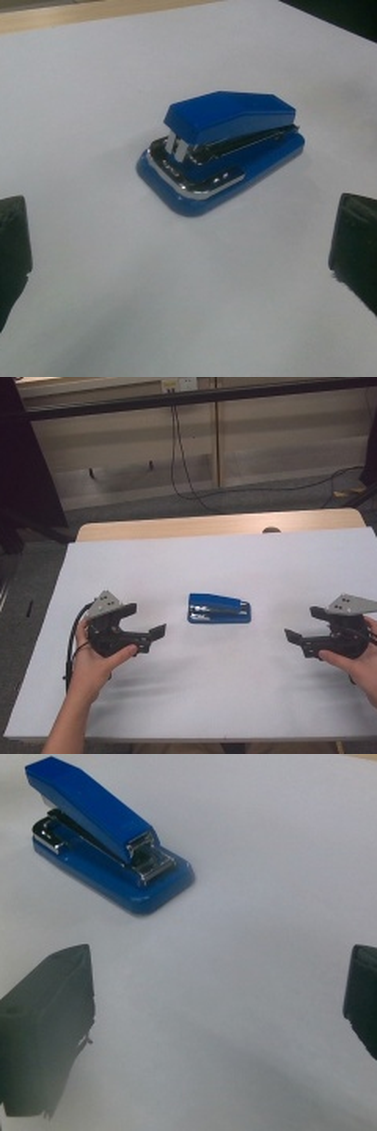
In terms of depth, which comes first from the camera: point (138, 51) or the stapler near (222, 148)?
Answer:
It looks like the stapler near (222, 148) is nearer.
what depth is point (286, 39) at
Answer:
Looks like 18.3 inches.
Find out if point (299, 85) is farther than 30 inches from the camera
Answer:
no
What's the depth of point (142, 280) in this frame?
Answer:
Maybe 6.7 inches.
Which of these two is further from the camera: point (73, 143), point (60, 55)?
Answer:
Point (60, 55) sits farther back.
